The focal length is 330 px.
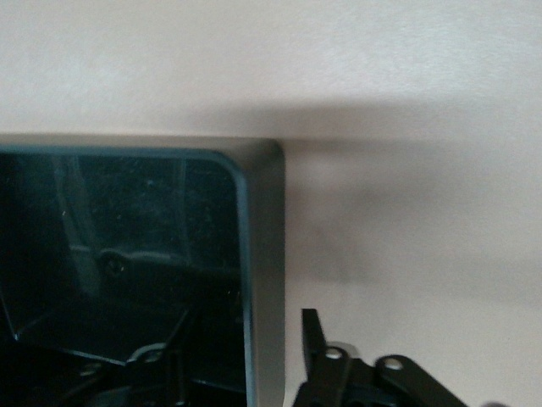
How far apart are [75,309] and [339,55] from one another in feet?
0.94

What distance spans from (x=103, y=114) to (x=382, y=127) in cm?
20.0

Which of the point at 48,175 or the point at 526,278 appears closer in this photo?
the point at 526,278

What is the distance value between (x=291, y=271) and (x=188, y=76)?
15.4 centimetres

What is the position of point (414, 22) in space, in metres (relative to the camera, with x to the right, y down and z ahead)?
(0.076, -0.098, 0.175)

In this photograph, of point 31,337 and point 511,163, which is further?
point 31,337

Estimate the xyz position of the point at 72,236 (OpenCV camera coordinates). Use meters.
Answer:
(-0.163, 0.026, 0.264)

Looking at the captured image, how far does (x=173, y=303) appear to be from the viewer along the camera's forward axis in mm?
259

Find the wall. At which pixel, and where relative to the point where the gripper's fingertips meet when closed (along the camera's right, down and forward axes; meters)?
(264, 254), offset (0.006, -0.034, 0.003)

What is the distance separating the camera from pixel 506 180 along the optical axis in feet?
0.61

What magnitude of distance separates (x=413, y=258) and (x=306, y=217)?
0.246 feet

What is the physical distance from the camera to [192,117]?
22.6 cm

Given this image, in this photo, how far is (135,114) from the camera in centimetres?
23.8

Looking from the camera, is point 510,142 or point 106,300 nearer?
point 510,142

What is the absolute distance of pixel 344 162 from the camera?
0.21 m

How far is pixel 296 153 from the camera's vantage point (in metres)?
0.21

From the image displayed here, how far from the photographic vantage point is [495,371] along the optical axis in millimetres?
223

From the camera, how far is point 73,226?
10.22 inches
